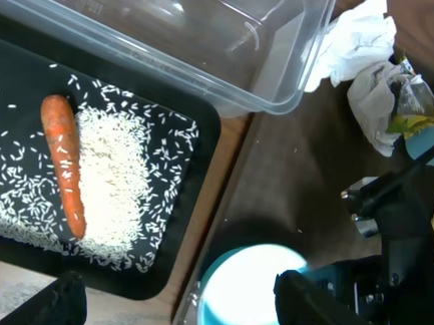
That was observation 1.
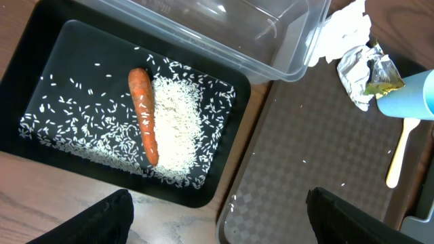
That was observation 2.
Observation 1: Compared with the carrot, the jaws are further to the right in the image.
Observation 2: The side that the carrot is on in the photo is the left.
